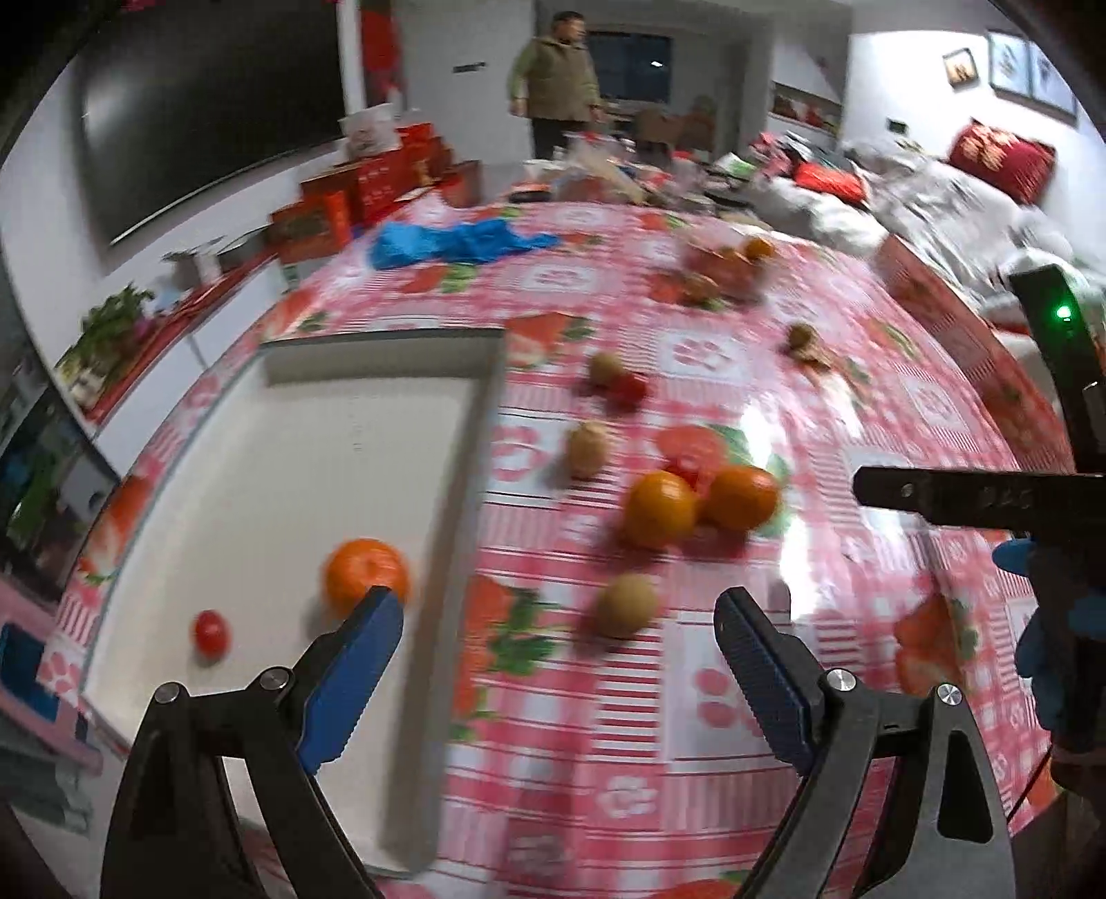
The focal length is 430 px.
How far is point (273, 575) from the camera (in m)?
0.182
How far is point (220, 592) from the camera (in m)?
0.171
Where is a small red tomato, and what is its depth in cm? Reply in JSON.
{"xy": [209, 626], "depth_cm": 14.1}
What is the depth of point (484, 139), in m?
3.440
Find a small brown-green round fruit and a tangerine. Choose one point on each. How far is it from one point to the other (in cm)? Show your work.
Small brown-green round fruit: at (628, 604), depth ≈ 16.1 cm
Tangerine: at (363, 563), depth ≈ 15.4 cm
Offset in the image plane ≈ 10.6 cm
Depth offset = 16.1 − 15.4 = 0.7 cm
Total distance = √(offset in the image plane² + depth offset²) = √(10.6² + 0.7²) = 10.6 cm
